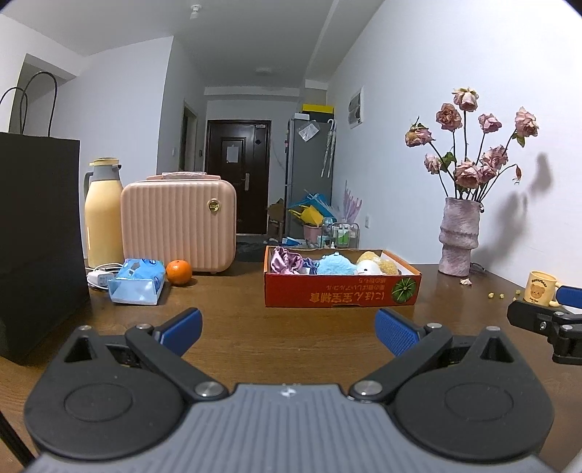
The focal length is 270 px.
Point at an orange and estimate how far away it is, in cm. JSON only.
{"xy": [178, 271], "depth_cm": 57.3}
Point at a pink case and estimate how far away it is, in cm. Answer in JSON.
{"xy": [180, 227], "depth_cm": 62.4}
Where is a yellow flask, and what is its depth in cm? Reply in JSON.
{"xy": [103, 215], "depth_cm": 59.9}
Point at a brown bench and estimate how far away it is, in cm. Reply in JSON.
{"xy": [254, 328], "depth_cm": 43.2}
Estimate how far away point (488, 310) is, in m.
0.49
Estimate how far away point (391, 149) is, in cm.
165.6
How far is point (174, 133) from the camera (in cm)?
296.1
